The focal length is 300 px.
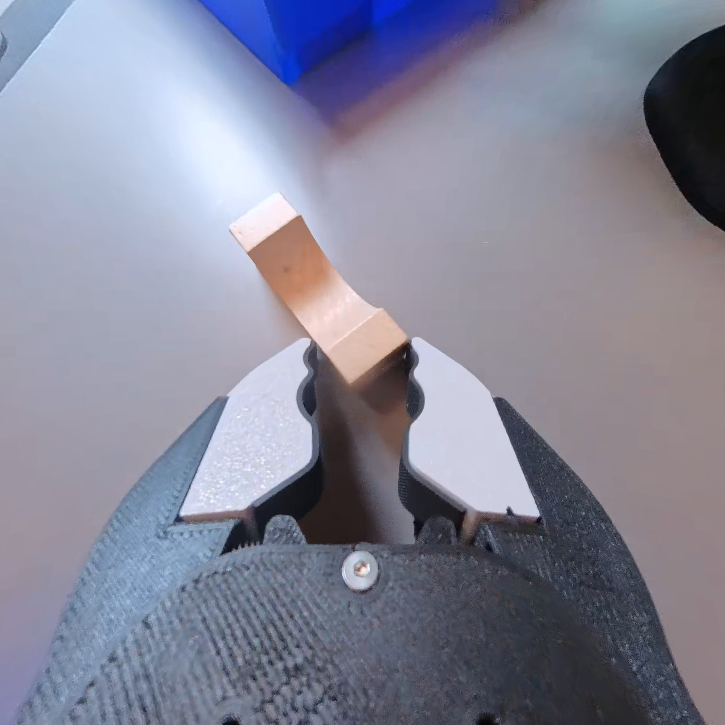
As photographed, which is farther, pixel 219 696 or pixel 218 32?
pixel 218 32

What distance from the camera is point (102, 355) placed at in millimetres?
156

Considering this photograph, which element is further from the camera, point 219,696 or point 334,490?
point 334,490

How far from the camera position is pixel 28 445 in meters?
0.147

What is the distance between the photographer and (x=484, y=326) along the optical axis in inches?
5.82

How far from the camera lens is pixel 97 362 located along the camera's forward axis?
0.155 meters

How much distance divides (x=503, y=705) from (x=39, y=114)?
34.5 centimetres

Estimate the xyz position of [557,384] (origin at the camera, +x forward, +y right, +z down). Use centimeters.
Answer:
(13.9, 8.9, 1.0)

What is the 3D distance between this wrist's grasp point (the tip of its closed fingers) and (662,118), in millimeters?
198

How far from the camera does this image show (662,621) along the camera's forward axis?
116 mm

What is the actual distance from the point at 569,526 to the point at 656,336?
133 mm

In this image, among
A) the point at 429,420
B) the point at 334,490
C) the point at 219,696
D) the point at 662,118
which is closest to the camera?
the point at 219,696

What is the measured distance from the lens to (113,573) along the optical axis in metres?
0.053

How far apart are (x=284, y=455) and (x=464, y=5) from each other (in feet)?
0.969

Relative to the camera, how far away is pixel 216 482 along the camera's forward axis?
68 millimetres

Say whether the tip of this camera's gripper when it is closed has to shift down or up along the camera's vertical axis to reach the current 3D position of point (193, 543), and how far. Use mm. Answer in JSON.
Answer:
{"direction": "down", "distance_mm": 43}

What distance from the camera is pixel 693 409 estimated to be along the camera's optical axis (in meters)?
0.133

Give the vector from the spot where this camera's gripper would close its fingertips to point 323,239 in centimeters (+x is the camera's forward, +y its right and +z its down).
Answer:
(2.0, -2.1, -5.8)

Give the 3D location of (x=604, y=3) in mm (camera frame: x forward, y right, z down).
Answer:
(190, 151, -224)

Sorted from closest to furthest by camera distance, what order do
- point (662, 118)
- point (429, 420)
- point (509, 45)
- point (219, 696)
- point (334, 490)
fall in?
1. point (219, 696)
2. point (429, 420)
3. point (334, 490)
4. point (662, 118)
5. point (509, 45)

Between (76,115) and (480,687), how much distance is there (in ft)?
1.062

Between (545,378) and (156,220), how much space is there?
22.3 centimetres

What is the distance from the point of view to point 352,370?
0.388ft

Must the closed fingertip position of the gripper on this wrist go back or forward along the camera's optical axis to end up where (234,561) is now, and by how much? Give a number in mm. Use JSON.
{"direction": "back", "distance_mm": 94}

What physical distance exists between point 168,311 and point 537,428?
19.0 cm

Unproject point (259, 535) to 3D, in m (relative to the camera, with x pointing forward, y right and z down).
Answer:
(0.065, -0.022, 0.037)

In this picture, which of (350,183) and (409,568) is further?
(350,183)
